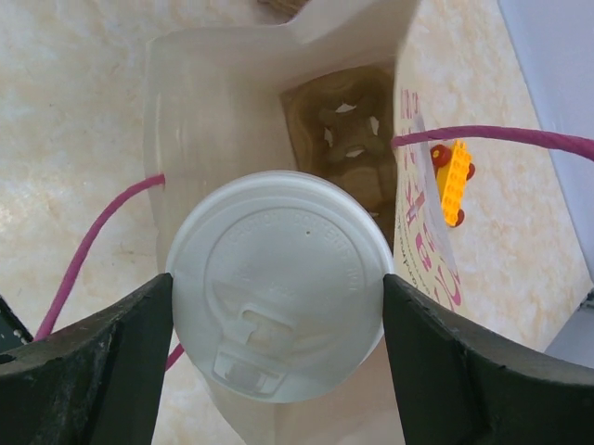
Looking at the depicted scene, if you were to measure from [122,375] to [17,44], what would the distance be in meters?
0.326

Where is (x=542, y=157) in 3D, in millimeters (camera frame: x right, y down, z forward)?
(391, -104, 641)

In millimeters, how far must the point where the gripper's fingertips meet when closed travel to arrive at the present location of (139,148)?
254

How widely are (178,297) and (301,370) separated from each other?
0.168ft

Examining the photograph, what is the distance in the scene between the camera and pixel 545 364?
0.231ft

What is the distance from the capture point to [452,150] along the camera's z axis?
0.502 m

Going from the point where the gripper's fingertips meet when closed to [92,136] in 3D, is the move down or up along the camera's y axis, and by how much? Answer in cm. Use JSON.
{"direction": "up", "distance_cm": 9.3}

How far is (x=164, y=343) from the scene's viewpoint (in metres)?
0.126

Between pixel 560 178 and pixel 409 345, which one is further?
pixel 560 178

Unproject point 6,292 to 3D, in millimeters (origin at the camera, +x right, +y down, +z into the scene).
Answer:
(-223, 54, 301)

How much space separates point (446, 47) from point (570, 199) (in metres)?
0.357

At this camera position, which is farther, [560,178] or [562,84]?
[560,178]

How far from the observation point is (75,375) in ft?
0.236

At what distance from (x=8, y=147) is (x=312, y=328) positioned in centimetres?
29.3

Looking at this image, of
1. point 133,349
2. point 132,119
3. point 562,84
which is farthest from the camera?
point 562,84

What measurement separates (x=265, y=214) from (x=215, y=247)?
0.021 m

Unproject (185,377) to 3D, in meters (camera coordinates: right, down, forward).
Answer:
(-0.103, 0.144, 0.367)

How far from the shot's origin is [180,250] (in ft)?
0.463

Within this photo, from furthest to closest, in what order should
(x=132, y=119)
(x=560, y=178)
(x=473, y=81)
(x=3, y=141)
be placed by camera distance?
(x=560, y=178)
(x=473, y=81)
(x=132, y=119)
(x=3, y=141)

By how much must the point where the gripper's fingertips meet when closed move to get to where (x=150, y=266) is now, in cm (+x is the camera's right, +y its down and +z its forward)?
(-12.3, 1.8, 20.4)

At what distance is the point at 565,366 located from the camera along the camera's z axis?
0.067m

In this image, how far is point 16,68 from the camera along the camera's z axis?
0.999ft

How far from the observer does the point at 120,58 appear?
0.341 metres

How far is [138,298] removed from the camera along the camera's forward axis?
0.365 ft

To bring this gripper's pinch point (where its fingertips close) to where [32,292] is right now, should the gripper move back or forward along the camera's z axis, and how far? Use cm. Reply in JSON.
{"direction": "forward", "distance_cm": 16.0}

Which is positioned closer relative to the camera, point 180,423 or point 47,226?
point 47,226

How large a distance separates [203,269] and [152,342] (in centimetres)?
3.4
